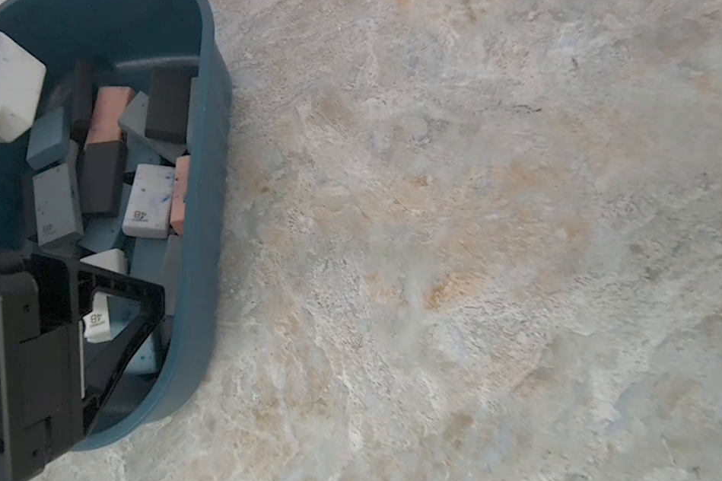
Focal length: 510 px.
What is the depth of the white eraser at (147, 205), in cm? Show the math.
True span ≈ 4.6 cm
Edges: (144, 237), (152, 164)
Apparent span = sqrt((152 - 144)^2 + (237 - 164)^2) = 73 px
Depth = focal length * true span / apparent span = 510 * 4.6 / 73 = 32.1 cm
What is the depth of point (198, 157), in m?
0.251
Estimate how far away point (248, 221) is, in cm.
30.9
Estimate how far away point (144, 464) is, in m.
0.282
